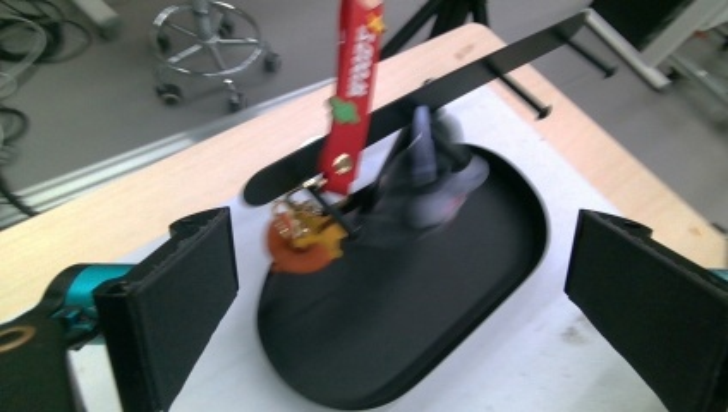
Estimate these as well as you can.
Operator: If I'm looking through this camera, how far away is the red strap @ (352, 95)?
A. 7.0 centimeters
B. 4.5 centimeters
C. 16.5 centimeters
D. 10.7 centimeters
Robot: C
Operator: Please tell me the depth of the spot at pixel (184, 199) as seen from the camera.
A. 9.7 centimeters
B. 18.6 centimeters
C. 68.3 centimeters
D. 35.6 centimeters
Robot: D
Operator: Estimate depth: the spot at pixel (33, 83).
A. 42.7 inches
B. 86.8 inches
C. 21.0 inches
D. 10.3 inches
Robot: A
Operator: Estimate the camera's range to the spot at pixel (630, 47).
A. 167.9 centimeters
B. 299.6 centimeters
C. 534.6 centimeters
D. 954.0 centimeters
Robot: A
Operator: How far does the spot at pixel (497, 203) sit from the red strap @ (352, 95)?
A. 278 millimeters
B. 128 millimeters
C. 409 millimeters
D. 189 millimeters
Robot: A
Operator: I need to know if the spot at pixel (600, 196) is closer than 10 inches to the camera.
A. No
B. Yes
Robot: A
